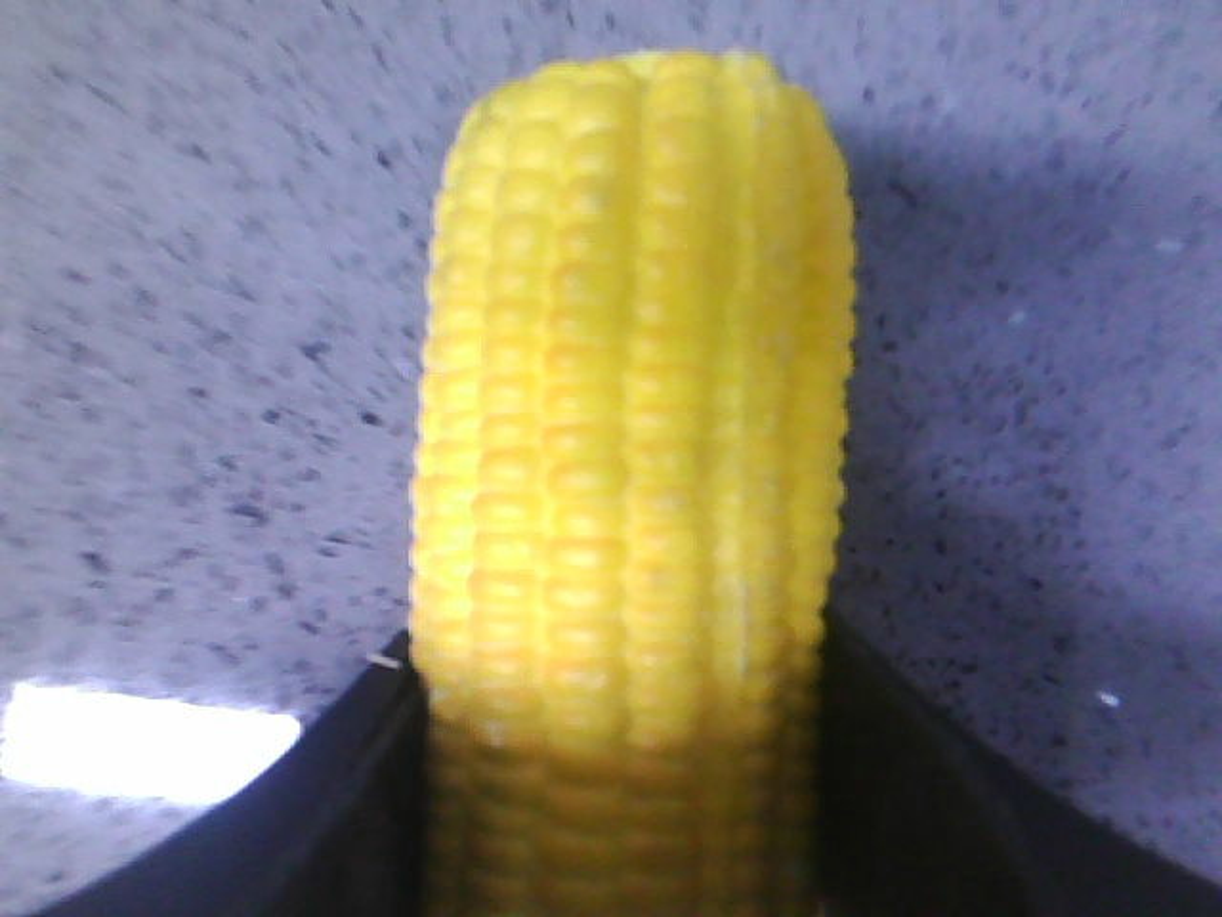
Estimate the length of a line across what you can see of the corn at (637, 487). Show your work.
Actual size: about 4.6 cm
Opposite edges: (416, 473), (839, 501)
Size in pixels = sqrt((839 - 416)^2 + (501 - 473)^2) = 424 px
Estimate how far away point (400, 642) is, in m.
0.103
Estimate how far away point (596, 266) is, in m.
0.093
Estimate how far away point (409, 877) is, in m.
0.066
